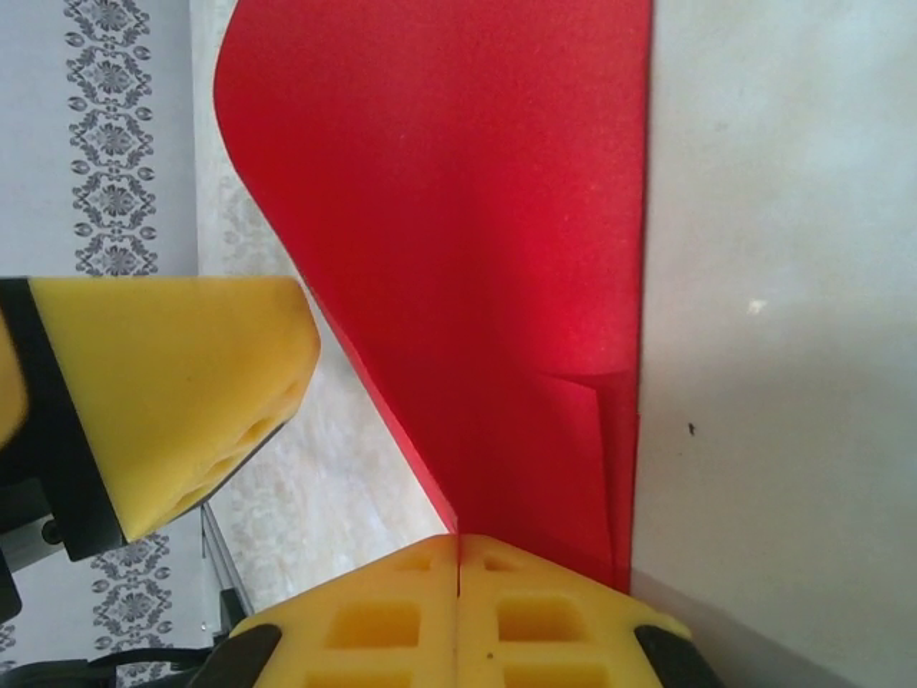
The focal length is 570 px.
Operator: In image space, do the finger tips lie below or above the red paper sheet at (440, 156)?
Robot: below
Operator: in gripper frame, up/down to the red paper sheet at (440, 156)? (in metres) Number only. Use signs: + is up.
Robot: 0.060
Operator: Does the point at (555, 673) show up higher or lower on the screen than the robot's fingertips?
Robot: lower
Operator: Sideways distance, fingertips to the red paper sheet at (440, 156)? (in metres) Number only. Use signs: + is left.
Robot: 0.004
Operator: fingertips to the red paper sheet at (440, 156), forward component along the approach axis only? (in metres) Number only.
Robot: 0.034
